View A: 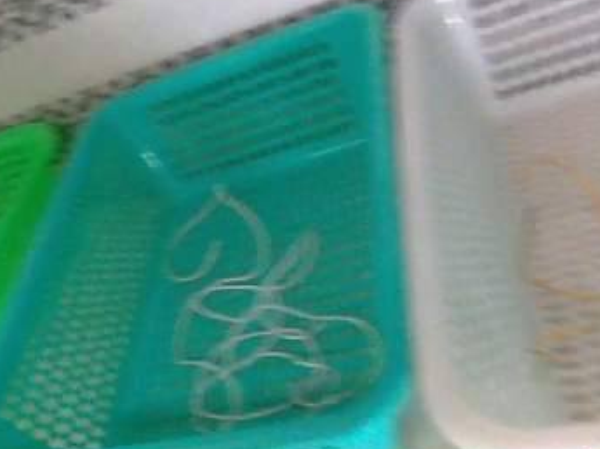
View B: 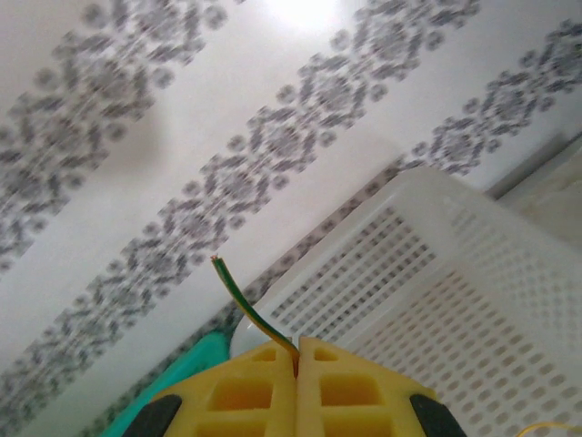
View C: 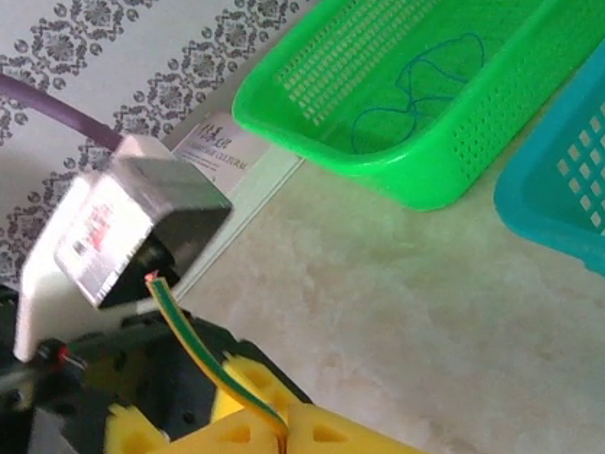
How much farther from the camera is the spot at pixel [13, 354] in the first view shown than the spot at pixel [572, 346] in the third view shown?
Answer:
8 cm
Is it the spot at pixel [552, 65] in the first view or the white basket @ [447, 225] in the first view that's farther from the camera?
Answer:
The spot at pixel [552, 65] in the first view
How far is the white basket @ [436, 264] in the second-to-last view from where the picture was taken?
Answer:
37 cm
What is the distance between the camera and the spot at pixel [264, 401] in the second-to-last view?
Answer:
7 cm
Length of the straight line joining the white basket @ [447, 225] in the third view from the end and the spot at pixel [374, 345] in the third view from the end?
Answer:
10 cm
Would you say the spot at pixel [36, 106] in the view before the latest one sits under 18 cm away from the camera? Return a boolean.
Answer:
False
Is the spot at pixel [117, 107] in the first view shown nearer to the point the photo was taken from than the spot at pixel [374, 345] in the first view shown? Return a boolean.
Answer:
False
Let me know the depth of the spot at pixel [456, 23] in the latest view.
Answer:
59 cm
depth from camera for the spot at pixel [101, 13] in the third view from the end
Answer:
57 cm
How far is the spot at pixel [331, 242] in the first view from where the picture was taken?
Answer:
50 cm
